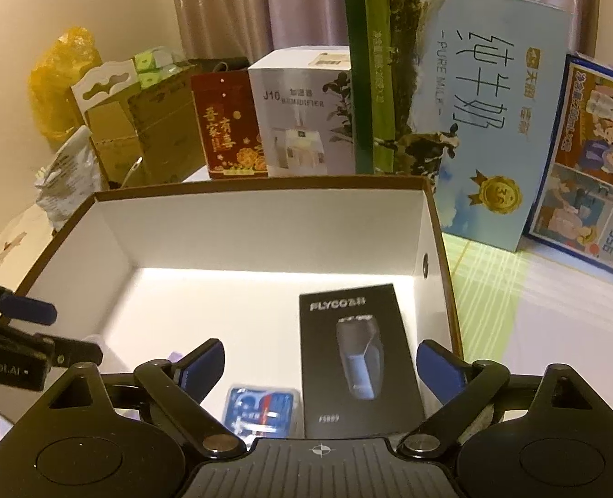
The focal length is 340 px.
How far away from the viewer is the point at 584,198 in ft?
0.92

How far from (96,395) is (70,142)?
3.595 feet

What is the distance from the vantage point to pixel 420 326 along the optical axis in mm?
266

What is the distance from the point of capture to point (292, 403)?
0.746ft

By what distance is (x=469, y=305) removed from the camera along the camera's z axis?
0.991 ft

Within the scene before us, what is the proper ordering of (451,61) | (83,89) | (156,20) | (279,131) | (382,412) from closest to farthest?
(382,412) < (451,61) < (279,131) < (83,89) < (156,20)

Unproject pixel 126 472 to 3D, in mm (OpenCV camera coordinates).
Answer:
(-31, 37, 43)

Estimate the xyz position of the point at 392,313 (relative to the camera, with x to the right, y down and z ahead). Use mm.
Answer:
(66, 49, 255)

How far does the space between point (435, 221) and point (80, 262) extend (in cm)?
33.6

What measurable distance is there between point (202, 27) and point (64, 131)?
827mm

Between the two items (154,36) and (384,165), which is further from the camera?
(154,36)

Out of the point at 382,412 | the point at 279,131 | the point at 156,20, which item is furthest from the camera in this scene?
the point at 156,20

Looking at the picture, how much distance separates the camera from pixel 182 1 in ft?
4.33

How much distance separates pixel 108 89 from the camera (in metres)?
1.12

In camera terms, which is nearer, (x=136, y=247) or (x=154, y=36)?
(x=136, y=247)

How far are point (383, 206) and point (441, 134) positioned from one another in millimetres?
103

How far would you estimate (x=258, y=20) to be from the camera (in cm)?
119.5

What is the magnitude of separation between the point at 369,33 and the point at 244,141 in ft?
0.81

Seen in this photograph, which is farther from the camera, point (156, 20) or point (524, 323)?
point (156, 20)

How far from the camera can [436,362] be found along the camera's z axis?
0.344 feet

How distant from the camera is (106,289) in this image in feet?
1.12

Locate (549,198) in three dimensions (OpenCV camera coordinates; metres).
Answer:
(0.268, -0.059, 0.309)

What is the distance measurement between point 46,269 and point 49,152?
143.2cm
